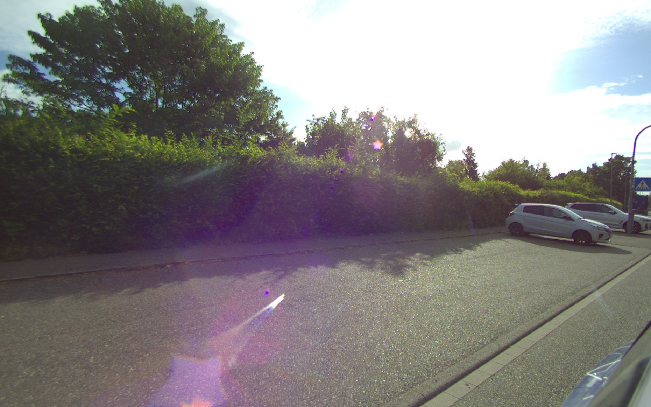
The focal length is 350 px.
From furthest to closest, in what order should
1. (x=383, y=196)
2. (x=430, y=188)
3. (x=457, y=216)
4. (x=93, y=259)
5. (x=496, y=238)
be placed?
(x=457, y=216) → (x=430, y=188) → (x=496, y=238) → (x=383, y=196) → (x=93, y=259)

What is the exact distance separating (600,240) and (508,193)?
23.4ft

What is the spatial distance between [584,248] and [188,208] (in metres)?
13.2

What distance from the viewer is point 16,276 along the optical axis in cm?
504

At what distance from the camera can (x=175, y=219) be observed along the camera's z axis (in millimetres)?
8056

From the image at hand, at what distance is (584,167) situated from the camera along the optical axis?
51633 millimetres

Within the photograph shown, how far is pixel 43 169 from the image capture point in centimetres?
632

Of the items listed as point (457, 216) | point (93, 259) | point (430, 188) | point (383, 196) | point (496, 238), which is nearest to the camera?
point (93, 259)

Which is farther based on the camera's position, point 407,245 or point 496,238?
point 496,238

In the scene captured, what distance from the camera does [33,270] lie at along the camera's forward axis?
5410 mm

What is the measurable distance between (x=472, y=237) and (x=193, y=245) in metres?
10.4

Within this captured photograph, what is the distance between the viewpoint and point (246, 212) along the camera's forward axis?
9292mm

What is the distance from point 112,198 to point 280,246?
3.80 metres

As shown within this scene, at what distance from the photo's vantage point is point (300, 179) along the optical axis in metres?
10.6

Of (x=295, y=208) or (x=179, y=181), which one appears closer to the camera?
(x=179, y=181)

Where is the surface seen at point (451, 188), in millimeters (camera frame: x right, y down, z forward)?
(5769, -675, 16006)

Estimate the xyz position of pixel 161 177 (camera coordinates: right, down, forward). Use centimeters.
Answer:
(-374, -57, 783)

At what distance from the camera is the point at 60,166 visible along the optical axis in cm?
655

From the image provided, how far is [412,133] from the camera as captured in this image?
68.5 ft

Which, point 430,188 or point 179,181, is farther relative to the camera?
point 430,188

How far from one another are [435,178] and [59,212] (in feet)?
46.9

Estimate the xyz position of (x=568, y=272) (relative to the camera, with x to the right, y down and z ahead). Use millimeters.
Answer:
(5426, 1491, 7880)

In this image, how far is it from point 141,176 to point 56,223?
5.76ft
